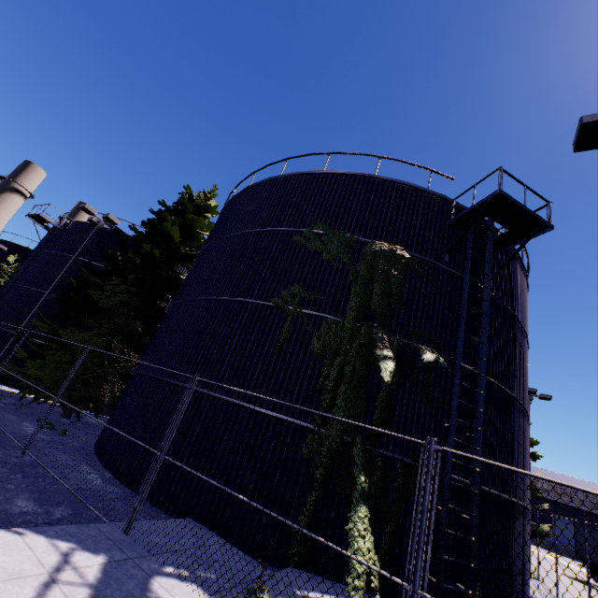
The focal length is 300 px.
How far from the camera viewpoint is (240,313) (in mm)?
9805

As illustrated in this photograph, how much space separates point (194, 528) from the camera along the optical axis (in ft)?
22.1

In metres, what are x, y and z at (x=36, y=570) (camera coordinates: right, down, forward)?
(-3.33, 3.45, 3.80)

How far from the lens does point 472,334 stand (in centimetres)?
971

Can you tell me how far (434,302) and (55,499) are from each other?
10797 millimetres

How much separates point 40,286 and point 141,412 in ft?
59.1

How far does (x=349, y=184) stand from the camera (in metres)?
11.5

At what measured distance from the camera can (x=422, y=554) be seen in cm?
359

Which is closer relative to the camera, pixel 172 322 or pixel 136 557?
pixel 136 557

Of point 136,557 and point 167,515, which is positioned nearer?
point 136,557

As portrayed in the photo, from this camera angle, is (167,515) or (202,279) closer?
(167,515)

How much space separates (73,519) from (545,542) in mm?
58334

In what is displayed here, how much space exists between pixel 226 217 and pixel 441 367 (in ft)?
36.3

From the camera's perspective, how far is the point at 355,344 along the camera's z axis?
856 centimetres

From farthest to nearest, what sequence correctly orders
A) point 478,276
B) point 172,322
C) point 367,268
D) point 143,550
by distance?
point 172,322 > point 478,276 > point 367,268 > point 143,550

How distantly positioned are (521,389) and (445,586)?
7.19 meters

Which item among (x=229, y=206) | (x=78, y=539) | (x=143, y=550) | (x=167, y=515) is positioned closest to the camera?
(x=78, y=539)

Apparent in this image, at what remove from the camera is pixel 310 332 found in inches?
348

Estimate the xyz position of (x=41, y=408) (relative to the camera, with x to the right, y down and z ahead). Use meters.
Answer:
(-12.86, 5.48, 14.94)

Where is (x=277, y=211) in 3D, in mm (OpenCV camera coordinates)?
(-827, -3438, 11766)

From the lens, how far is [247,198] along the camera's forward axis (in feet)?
44.8

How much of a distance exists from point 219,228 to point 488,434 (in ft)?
42.8

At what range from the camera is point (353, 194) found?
11.2 m
